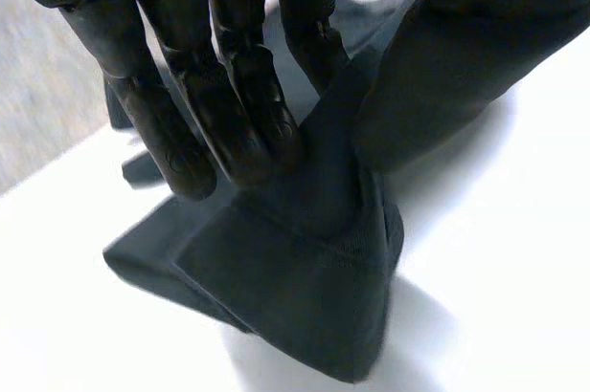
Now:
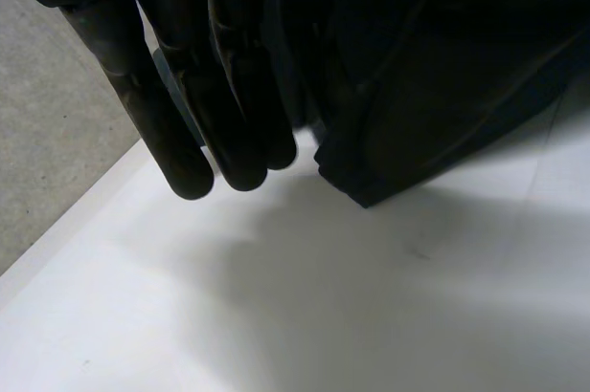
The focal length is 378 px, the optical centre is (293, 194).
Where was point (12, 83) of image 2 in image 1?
[71, 32]
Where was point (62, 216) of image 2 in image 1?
[90, 138]
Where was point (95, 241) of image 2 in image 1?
[104, 171]
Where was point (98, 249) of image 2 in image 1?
[104, 177]
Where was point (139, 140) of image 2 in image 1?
hidden
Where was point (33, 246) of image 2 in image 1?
[65, 155]
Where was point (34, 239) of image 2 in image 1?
[67, 150]
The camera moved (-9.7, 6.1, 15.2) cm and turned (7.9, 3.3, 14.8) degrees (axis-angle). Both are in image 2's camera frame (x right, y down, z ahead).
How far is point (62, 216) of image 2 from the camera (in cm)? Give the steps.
In image 1: (90, 138)
Lens distortion: small
Corrected for the turn = (90, 138) rotated by (-7.9, -3.3, -14.8) degrees = (60, 247)
Parallax in y = 247 - 216 = 31 px
Pixels from centre = 247 - 194 = 53 px
Depth = (focal length * move down - pixels from centre * move ahead) / parallax = (378 * 6.1 - 53 * 15.2) / 31 = (2305.8 - 805.6) / 31 = 1500.2 / 31 = 48.4 cm
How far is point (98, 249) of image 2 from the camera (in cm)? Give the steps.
In image 1: (104, 177)
Lens distortion: small
Corrected for the turn = (104, 177) rotated by (-7.9, -3.3, -14.8) degrees = (82, 283)
Parallax in y = 283 - 249 = 34 px
Pixels from centre = 283 - 194 = 89 px
Depth = (focal length * move down - pixels from centre * move ahead) / parallax = (378 * 6.1 - 89 * 15.2) / 34 = (2305.8 - 1352.8) / 34 = 953 / 34 = 28.0 cm
